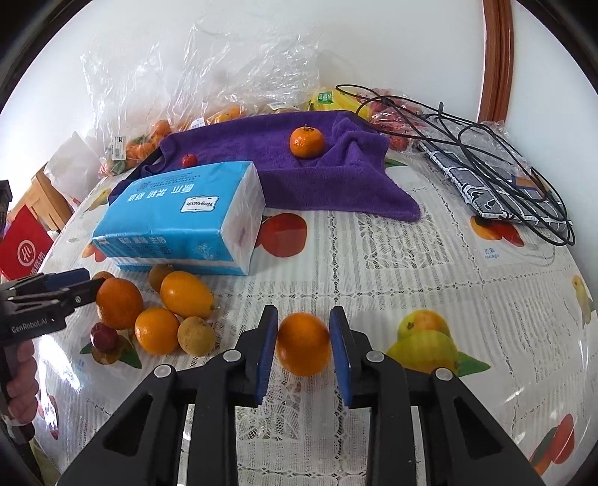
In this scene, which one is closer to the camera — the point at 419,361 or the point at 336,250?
the point at 419,361

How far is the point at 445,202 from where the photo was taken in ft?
0.69

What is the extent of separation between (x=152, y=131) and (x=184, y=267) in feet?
1.42

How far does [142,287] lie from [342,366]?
0.19 metres

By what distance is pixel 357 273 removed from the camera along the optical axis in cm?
16.8

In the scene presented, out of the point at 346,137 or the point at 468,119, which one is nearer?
the point at 346,137

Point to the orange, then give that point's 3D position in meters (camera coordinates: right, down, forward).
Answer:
(304,344), at (0.001, 0.045, 0.111)

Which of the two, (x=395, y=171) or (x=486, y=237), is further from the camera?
(x=395, y=171)

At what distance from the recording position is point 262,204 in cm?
21.4

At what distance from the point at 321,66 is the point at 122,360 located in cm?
55.5

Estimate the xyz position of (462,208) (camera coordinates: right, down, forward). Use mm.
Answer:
(169, -48, 199)

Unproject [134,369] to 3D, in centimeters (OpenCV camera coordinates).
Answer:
(-12.6, 8.7, 12.3)

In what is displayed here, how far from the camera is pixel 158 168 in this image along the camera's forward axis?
31.7 centimetres

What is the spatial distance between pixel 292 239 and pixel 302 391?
12.2cm

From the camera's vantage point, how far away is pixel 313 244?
18.9 centimetres

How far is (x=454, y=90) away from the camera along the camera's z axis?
0.35 m

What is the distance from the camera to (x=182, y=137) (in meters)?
0.35

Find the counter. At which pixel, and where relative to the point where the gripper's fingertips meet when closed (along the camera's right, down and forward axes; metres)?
(374, 262), offset (0.054, -0.030, 0.044)

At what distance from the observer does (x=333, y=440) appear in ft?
0.31
